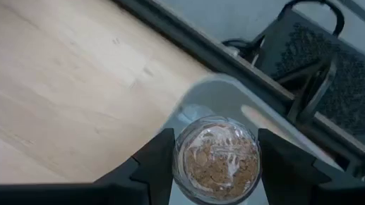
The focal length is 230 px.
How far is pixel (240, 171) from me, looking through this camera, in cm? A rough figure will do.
9 cm
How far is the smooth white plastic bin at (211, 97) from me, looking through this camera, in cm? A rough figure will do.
16 cm
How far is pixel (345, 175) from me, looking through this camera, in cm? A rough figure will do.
6 cm
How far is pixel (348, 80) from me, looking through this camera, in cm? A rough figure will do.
60 cm
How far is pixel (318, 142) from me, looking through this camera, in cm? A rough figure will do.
23 cm
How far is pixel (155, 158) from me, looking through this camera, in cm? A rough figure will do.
7 cm
